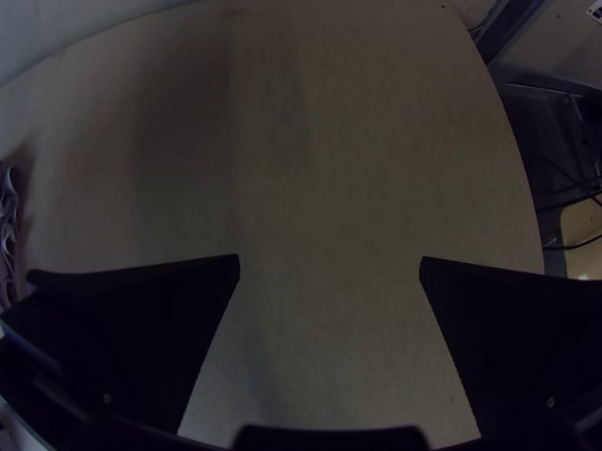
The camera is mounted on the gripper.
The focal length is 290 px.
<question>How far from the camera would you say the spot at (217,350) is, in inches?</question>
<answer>8.9 inches.</answer>
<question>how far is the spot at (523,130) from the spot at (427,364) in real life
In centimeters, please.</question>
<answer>162.3 centimeters.</answer>
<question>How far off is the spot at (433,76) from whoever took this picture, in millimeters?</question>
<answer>266 millimeters.</answer>
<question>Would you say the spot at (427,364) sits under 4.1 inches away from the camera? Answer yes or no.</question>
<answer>No.</answer>
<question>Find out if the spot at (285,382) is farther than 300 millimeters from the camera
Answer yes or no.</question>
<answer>No.</answer>
